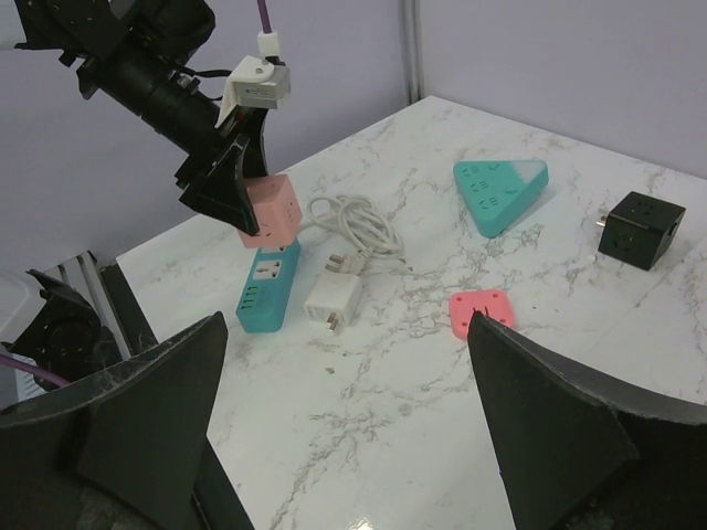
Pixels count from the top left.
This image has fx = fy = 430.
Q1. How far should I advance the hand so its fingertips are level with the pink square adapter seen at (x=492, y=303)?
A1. 20 cm.

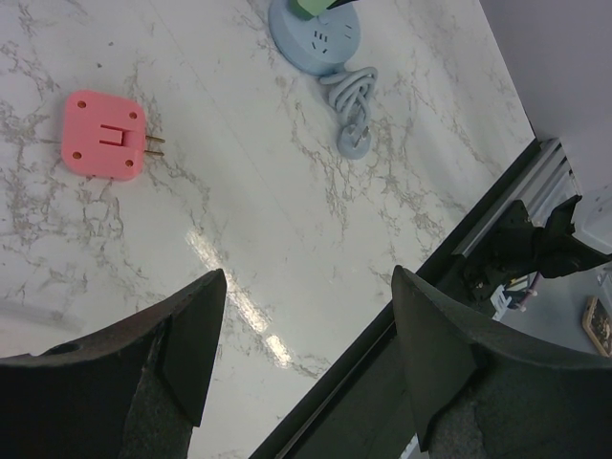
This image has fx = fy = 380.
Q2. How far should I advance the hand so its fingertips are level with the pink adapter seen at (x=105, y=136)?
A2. 16 cm.

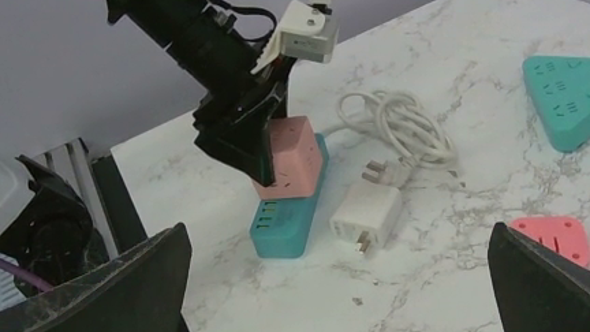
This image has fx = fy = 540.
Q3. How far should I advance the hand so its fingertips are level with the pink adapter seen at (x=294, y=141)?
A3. 27 cm.

